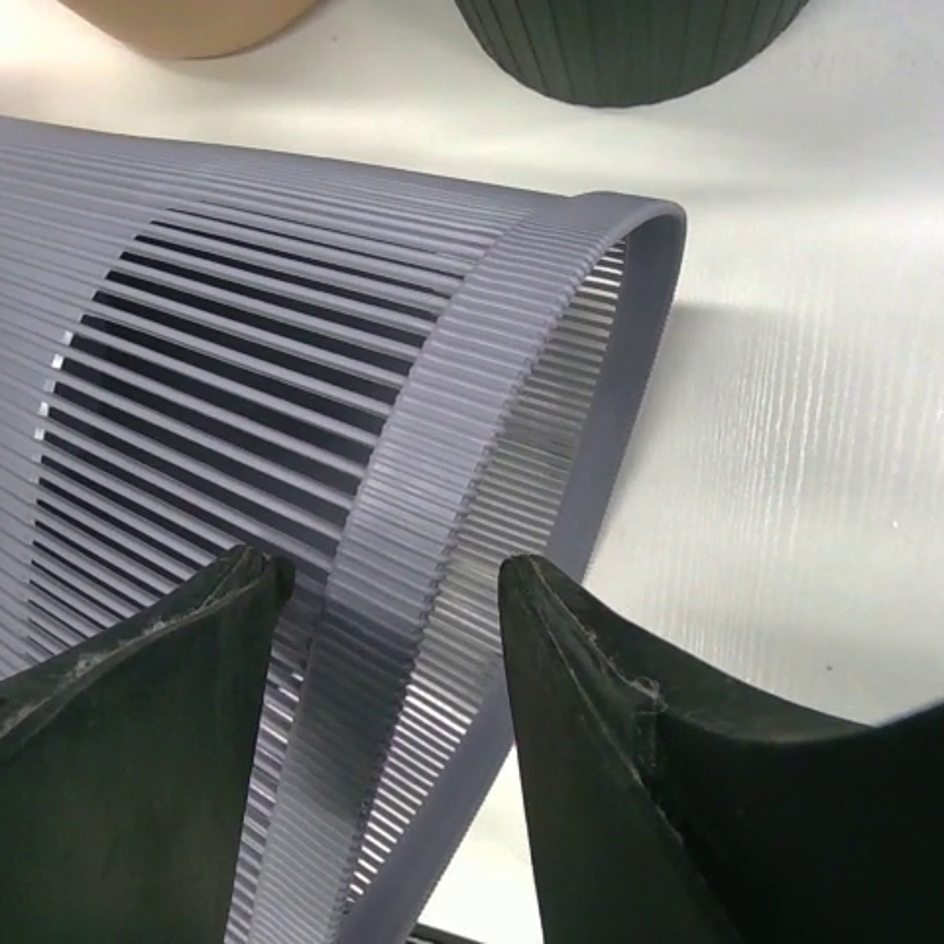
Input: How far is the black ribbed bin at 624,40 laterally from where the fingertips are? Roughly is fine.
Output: It's 4 inches right.
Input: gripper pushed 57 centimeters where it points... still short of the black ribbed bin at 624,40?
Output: no
